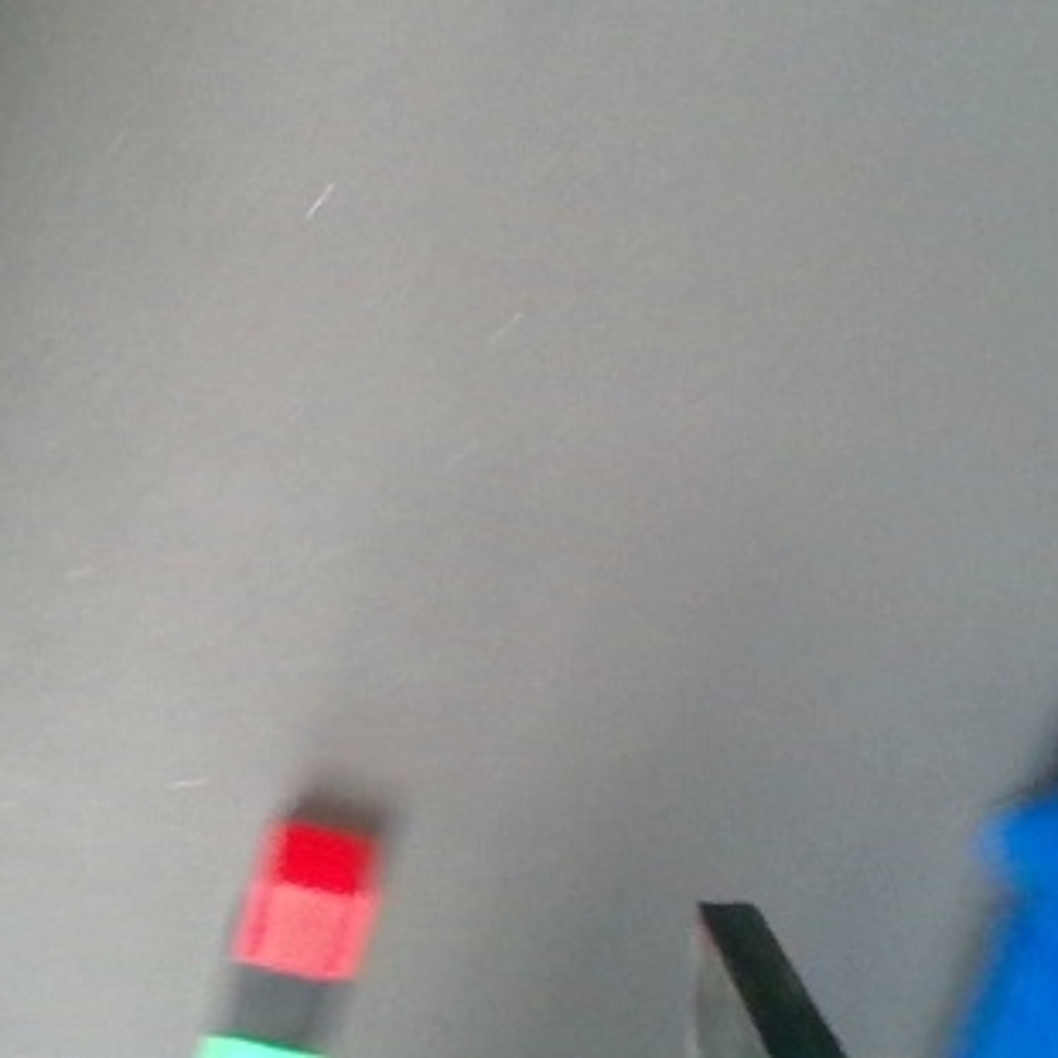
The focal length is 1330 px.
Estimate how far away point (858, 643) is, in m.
0.451
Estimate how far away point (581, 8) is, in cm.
39.1
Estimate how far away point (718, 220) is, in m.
0.409
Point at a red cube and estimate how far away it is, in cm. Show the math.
Pixel: (312, 892)
Endpoints: (293, 975), (329, 829)
Span in pixels = √((329 − 293)² + (975 − 829)²) = 150 px
Actual span ≈ 5.1 cm
Depth = focal length × actual span ÷ span in pixels = 1330 × 5.1 ÷ 150 = 45.2 cm
